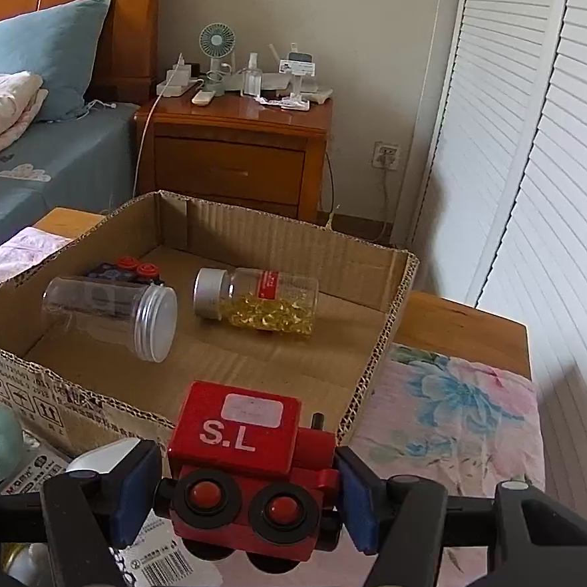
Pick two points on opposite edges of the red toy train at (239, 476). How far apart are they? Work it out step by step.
Real span ≈ 4.3 cm
Edges: (170, 461), (336, 497)
Apparent span = √((336 − 170)² + (497 − 461)²) = 170 px
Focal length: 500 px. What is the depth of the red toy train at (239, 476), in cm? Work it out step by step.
Distance from the camera = focal length × real span ÷ apparent span = 500 × 4.3 ÷ 170 = 12.6 cm
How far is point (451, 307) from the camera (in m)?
0.46
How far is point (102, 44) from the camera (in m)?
1.18
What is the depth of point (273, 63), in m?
1.30
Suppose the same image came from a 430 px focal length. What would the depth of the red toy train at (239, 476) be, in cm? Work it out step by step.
Distance from the camera = focal length × real span ÷ apparent span = 430 × 4.3 ÷ 170 = 10.9 cm
